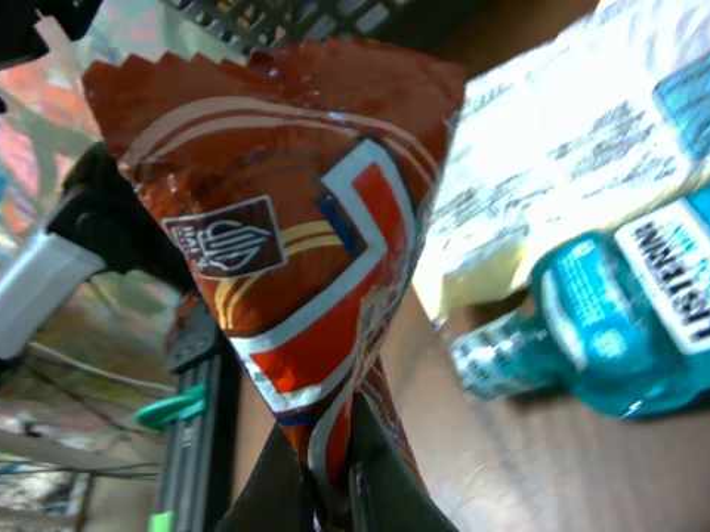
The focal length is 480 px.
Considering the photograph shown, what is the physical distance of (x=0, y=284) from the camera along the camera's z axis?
38.5cm

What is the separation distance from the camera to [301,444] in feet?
0.23

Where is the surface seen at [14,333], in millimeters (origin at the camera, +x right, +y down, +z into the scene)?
(-317, 63, 419)

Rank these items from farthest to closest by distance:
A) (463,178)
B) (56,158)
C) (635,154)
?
(56,158) → (463,178) → (635,154)

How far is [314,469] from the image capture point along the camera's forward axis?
7.1cm

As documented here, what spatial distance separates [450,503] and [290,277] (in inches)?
7.65

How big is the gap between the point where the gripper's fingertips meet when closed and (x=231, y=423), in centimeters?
27.4

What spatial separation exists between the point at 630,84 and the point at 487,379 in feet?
0.42

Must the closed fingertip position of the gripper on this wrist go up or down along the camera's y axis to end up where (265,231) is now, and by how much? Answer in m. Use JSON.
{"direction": "up", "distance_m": 0.039}

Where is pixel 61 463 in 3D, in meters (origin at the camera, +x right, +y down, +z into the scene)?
(-0.904, 0.608, 1.401)

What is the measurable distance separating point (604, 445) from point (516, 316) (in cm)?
5.9

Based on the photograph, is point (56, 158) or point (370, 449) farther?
point (56, 158)

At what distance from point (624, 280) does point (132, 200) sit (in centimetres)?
32.1

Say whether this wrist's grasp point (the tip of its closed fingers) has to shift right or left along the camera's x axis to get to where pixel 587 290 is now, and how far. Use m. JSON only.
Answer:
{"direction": "right", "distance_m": 0.095}

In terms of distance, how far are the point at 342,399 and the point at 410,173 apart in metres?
0.04

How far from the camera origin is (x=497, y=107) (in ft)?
0.71

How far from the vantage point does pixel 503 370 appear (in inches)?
7.99

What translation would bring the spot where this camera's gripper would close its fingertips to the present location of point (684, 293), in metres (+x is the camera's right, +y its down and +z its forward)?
(0.118, -0.025, 0.075)

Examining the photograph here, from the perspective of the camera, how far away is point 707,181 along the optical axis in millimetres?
190

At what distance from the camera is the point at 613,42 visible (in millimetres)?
193

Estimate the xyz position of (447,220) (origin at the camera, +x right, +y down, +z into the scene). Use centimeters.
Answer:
(4.5, -2.3, 24.3)

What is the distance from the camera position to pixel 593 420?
20.2 cm

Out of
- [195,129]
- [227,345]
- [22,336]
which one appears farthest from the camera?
[22,336]

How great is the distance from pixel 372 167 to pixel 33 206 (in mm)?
1322

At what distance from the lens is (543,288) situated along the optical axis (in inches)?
7.95

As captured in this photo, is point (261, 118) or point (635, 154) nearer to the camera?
point (261, 118)

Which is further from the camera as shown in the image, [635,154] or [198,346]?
[198,346]
